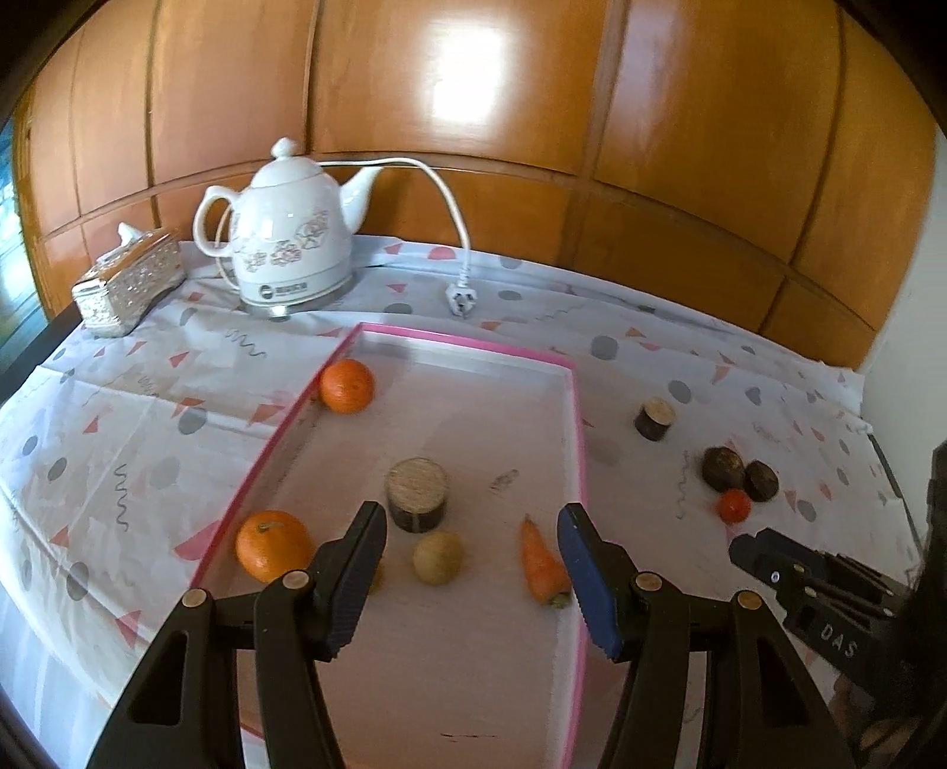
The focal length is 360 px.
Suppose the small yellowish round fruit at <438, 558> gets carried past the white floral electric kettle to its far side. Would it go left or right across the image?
left
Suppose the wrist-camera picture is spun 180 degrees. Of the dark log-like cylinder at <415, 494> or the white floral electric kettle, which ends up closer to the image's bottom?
the white floral electric kettle
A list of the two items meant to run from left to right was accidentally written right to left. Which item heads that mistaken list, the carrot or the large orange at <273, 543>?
the carrot
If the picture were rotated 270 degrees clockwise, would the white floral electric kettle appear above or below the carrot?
below
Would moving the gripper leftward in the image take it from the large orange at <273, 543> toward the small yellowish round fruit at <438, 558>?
no
